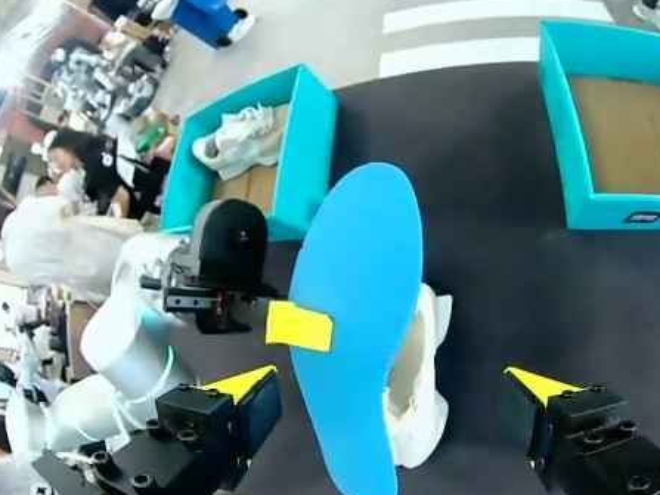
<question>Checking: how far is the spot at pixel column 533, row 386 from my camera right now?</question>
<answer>approx. 8.0 centimeters</answer>
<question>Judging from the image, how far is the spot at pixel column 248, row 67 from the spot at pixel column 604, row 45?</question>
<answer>approx. 248.5 centimeters</answer>
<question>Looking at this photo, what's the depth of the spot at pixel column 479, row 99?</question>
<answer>approx. 45.9 centimeters</answer>
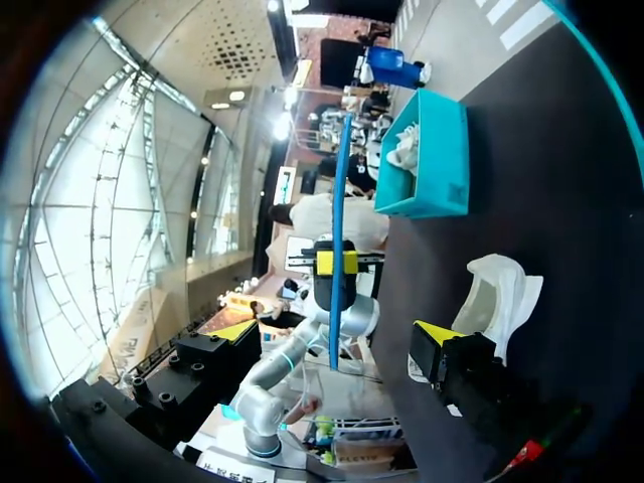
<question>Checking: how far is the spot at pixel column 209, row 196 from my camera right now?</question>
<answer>approx. 549.8 centimeters</answer>
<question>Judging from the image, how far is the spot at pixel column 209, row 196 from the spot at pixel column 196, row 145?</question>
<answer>approx. 166.0 centimeters</answer>
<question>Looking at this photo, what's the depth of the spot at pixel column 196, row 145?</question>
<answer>approx. 452.4 centimeters</answer>
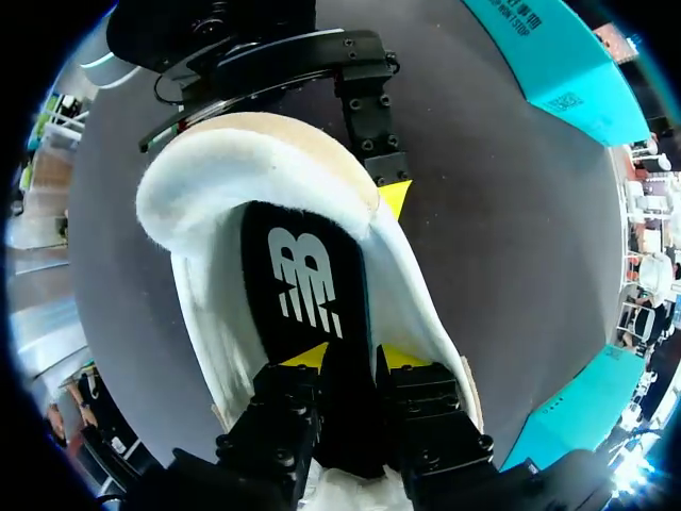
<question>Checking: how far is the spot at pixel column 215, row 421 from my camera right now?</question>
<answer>approx. 15.1 centimeters</answer>
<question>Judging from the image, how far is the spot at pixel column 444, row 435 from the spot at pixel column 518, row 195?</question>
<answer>approx. 19.6 centimeters</answer>
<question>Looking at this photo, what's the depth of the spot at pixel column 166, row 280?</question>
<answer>approx. 13.5 centimeters</answer>
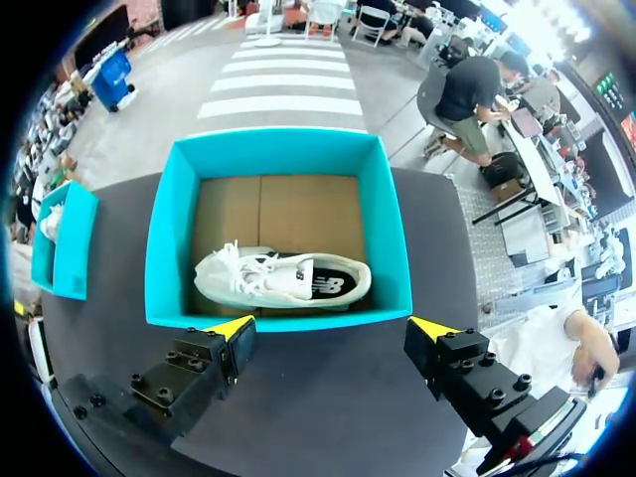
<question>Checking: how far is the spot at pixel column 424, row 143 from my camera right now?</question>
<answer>approx. 166.0 centimeters</answer>
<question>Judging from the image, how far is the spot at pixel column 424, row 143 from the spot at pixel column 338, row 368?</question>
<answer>approx. 195.9 centimeters</answer>
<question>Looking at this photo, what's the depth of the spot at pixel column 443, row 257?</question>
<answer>approx. 45.9 centimeters</answer>
